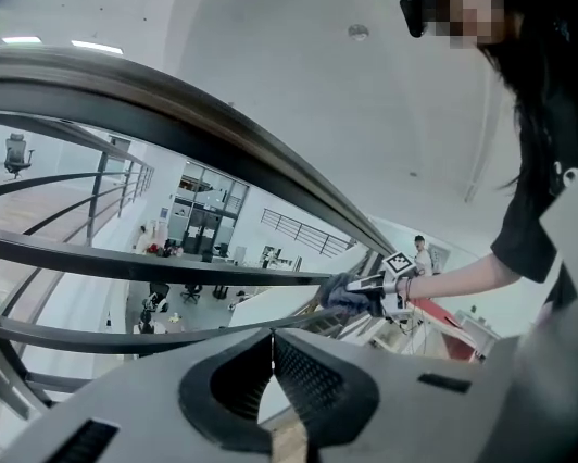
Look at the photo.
* **distance camera to the spot at pixel x=393, y=309:** 37.9 cm.
* **the handrail seen at x=192, y=114 depth:** 17.8 cm.
* **the spot at pixel x=195, y=103 depth value:** 17.3 cm.
